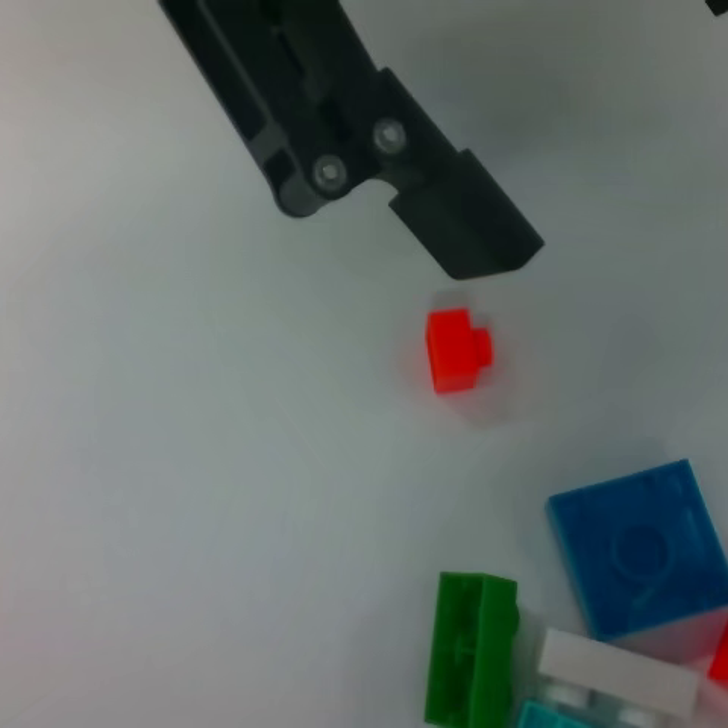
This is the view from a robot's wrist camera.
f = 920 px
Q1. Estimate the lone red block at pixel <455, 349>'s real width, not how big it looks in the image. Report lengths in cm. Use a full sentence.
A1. The lone red block at pixel <455, 349> is approximately 1.5 centimetres in width.

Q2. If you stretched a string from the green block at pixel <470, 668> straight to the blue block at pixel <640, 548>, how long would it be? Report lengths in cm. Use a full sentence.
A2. Measured in 3D, the distance from the green block at pixel <470, 668> to the blue block at pixel <640, 548> is 4.4 centimetres.

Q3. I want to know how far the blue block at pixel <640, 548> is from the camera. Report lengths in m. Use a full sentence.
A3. The distance from the camera to the blue block at pixel <640, 548> is 0.198 metres.

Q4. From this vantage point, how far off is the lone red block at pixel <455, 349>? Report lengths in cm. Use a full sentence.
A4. Looking through the camera, the lone red block at pixel <455, 349> is about 20.7 centimetres away.

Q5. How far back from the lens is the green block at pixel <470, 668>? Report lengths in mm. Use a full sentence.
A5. The green block at pixel <470, 668> is at a depth of 194 millimetres.

